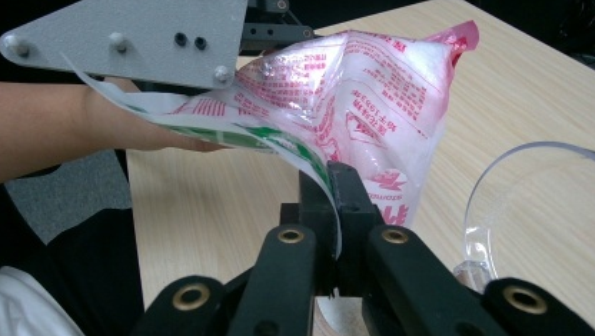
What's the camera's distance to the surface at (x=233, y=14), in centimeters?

11.9

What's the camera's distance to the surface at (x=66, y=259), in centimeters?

33.2

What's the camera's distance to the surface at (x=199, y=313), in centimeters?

5.3

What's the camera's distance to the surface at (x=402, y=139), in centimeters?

14.7

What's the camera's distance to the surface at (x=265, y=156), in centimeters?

34.2

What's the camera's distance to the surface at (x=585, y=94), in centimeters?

38.4

